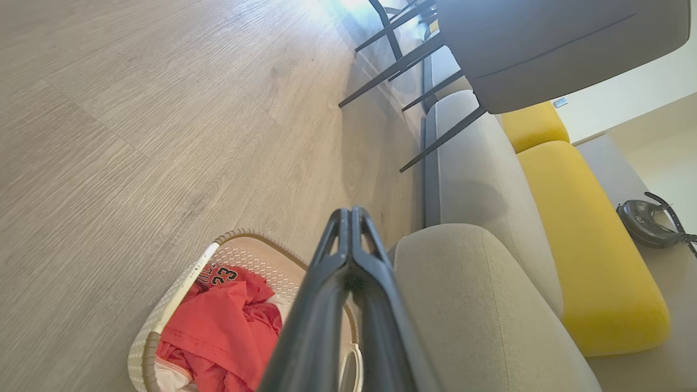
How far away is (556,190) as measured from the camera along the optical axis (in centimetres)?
159.2

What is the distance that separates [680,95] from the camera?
5.773 feet

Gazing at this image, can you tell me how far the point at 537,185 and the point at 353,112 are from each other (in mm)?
1242

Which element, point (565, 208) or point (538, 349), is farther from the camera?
point (565, 208)

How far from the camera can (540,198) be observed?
1627 millimetres

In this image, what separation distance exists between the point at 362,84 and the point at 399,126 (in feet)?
0.951

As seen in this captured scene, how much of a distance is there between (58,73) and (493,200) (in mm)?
1149

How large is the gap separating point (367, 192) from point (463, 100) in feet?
3.181

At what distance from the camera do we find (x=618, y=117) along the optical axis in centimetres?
198.6

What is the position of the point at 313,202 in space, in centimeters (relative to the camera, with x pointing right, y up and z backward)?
(-9.2, -1.5, -78.2)

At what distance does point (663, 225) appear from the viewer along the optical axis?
5.205 ft

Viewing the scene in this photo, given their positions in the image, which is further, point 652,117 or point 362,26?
point 652,117

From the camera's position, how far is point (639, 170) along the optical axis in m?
1.973

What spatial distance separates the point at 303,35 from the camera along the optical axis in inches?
42.16

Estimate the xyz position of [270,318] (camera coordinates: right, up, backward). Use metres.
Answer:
(-0.133, -0.206, -0.518)

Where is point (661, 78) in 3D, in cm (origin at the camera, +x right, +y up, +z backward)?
(224.2, 83.2, -191.4)

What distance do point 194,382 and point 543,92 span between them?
112.3 centimetres

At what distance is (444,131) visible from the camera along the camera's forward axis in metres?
1.481

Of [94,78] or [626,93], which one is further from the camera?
[626,93]

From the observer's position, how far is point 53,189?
0.401m

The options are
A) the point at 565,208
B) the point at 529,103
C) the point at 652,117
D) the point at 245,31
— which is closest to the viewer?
the point at 245,31

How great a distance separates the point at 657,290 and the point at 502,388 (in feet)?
3.912

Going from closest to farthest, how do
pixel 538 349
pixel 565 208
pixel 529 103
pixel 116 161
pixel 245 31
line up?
pixel 116 161 < pixel 538 349 < pixel 245 31 < pixel 529 103 < pixel 565 208
